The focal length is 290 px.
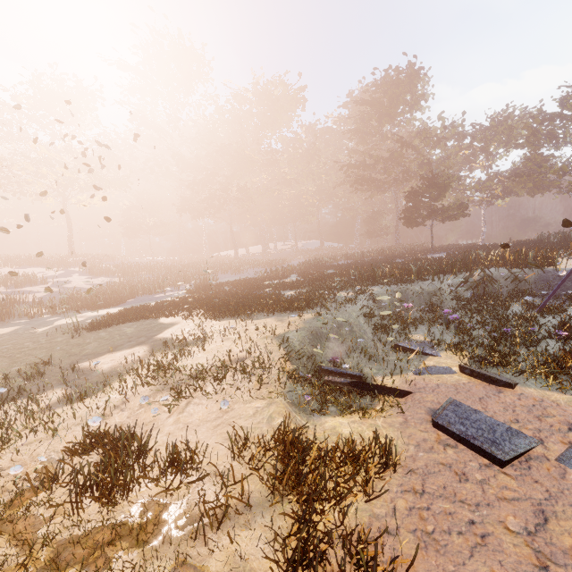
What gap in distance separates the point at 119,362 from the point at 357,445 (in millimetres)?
8747

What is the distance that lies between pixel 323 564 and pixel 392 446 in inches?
95.9

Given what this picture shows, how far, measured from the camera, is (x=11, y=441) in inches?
236

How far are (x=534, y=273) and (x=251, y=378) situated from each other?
1530cm

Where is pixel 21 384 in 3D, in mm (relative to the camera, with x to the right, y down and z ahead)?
(-7666, 2857, 8273)

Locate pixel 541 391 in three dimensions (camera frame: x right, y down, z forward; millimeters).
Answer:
(5527, 2275, 6195)

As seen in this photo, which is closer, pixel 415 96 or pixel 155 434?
pixel 155 434

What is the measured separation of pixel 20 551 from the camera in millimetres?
3695

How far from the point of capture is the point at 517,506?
378 cm

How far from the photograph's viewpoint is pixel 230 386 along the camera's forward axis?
23.3ft

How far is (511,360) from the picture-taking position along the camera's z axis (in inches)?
283

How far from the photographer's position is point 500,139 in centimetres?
4322

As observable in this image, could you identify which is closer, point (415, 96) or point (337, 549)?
point (337, 549)

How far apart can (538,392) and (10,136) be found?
2682 inches

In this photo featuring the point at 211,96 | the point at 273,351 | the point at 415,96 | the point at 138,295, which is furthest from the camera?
the point at 211,96

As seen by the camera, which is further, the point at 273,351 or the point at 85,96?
the point at 85,96

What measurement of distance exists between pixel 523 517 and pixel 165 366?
26.2 feet

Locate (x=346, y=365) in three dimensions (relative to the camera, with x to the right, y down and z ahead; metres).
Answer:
(1.66, 2.21, 7.89)

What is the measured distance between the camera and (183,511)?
397 centimetres

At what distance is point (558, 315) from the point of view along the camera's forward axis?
10.6 meters

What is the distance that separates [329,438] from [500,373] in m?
4.84

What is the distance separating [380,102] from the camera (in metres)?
43.2

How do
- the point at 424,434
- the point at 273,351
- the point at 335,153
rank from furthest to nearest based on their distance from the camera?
the point at 335,153
the point at 273,351
the point at 424,434
